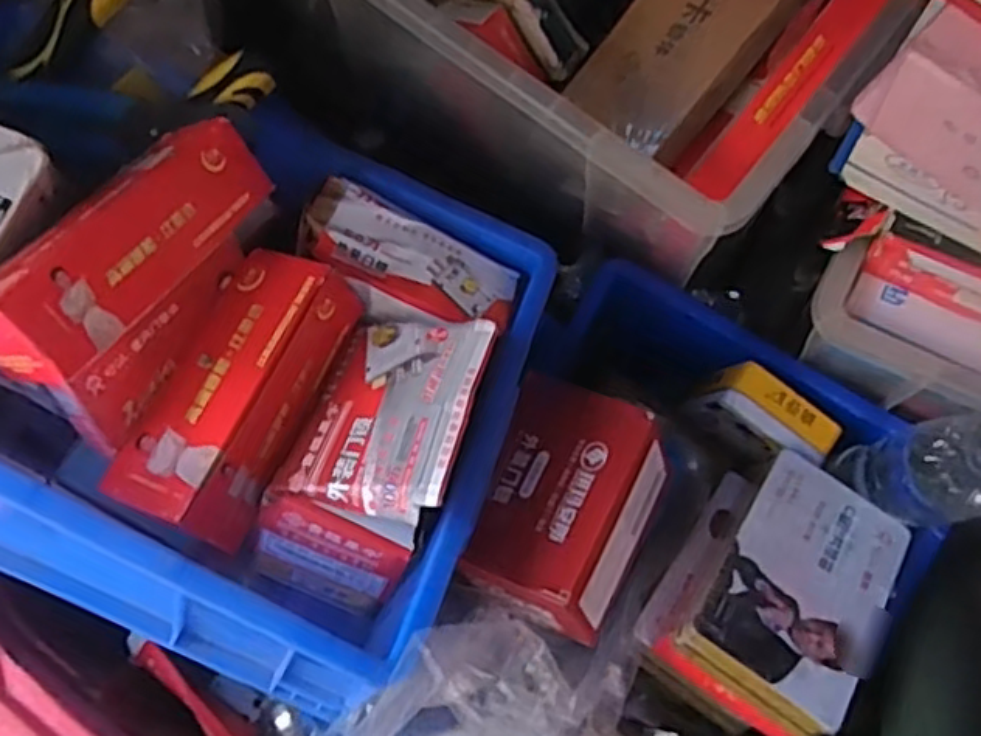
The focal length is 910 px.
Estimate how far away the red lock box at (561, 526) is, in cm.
56.6
